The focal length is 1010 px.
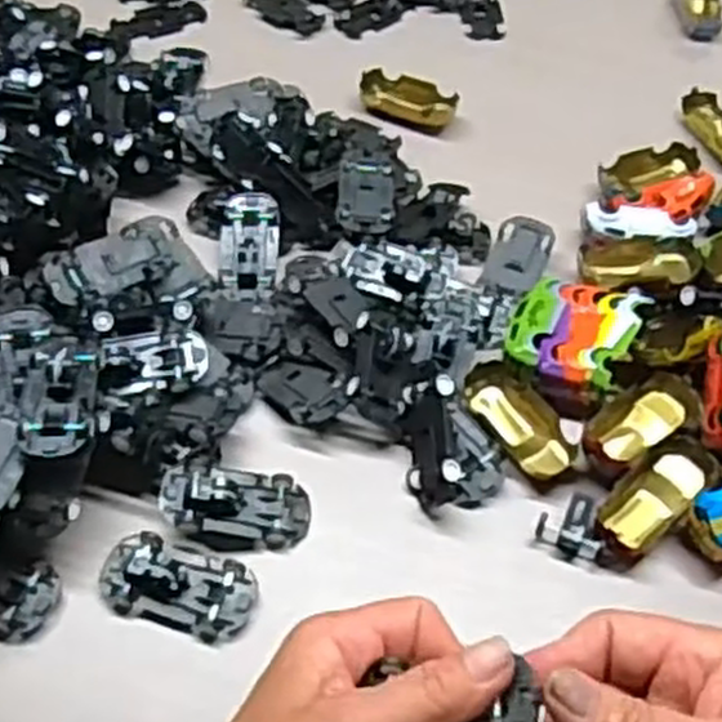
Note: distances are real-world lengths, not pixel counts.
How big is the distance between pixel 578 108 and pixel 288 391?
29.7 centimetres

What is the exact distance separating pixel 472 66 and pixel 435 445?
32.4 centimetres

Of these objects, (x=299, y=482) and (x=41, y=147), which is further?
(x=41, y=147)

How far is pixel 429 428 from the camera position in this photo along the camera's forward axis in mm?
461

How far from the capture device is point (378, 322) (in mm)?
501

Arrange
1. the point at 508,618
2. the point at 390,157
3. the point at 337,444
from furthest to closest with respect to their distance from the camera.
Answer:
the point at 390,157 → the point at 337,444 → the point at 508,618

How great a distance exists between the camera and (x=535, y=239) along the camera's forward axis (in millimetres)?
553

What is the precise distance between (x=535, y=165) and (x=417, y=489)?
0.788ft

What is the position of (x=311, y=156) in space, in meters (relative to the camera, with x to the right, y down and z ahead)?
(-0.029, -0.119, 0.579)

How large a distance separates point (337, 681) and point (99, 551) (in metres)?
0.151

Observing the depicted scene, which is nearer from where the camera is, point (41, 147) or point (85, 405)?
point (85, 405)

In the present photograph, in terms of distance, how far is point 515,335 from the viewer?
49.8cm

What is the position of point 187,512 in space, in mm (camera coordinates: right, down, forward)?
(-75, 65, 448)

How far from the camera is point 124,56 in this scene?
0.658 metres

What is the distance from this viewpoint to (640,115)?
638 mm

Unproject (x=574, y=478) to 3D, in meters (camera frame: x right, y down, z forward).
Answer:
(0.101, 0.055, 0.477)

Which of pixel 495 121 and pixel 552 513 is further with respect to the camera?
pixel 495 121

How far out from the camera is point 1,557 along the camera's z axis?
1.430 feet

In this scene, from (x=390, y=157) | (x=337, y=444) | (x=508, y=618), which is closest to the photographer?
(x=508, y=618)

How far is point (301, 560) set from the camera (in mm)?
452

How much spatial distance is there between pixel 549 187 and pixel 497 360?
141 mm

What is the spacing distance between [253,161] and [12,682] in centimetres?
29.4

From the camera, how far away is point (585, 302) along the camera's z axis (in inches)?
20.09
